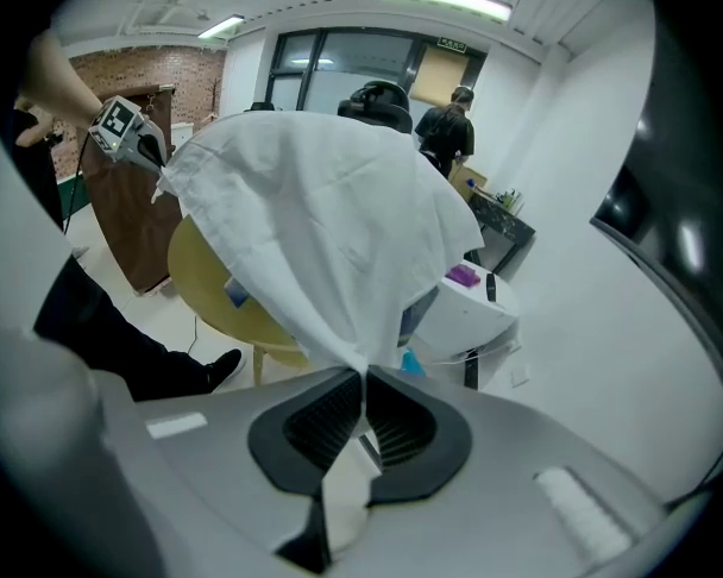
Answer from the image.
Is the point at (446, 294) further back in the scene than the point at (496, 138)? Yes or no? no
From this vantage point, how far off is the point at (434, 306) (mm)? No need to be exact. 905
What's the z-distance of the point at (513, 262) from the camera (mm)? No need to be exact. 1010
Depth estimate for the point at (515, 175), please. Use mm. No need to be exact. 1310
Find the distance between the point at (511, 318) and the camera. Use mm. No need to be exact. 719
